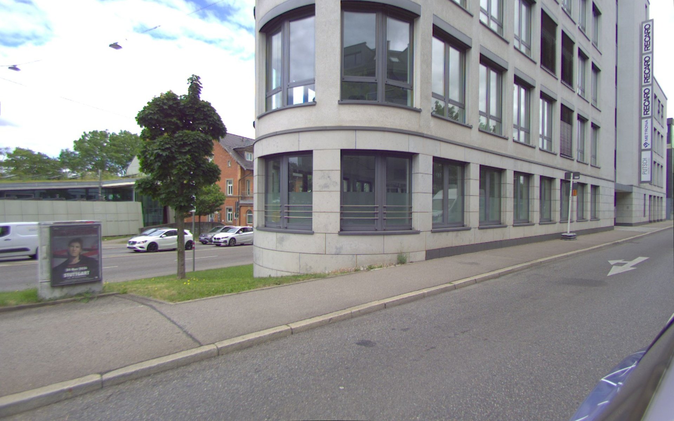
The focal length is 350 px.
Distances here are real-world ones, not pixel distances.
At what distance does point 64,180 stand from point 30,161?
105 ft

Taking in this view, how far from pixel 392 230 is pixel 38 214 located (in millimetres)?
31152

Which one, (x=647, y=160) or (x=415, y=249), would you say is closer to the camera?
(x=415, y=249)

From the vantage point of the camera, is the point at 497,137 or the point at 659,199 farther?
the point at 659,199

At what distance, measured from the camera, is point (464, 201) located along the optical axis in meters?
11.1

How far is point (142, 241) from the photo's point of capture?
21488mm

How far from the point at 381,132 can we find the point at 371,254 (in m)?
2.91

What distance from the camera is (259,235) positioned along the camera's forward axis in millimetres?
9960

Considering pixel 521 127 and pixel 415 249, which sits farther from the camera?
pixel 521 127

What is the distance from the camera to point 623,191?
29109mm

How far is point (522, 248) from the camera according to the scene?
11840 mm

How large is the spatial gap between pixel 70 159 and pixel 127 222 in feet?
103

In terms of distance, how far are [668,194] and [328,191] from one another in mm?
51255

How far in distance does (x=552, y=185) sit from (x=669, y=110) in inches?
1559

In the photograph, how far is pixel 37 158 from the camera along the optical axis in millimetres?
57096

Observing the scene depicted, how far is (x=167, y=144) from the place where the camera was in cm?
1077

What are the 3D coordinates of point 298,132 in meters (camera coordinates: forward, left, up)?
(8.83, 0.85, 1.80)

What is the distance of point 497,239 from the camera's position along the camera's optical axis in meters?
12.1

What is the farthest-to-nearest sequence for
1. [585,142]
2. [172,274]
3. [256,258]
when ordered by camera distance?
[585,142] > [172,274] > [256,258]

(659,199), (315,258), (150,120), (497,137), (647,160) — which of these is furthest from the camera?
(659,199)

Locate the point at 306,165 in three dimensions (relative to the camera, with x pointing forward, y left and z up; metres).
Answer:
(9.04, 0.68, 1.03)

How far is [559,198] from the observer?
53.3 feet

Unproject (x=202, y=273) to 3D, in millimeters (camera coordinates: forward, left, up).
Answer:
(13764, 5120, -2538)
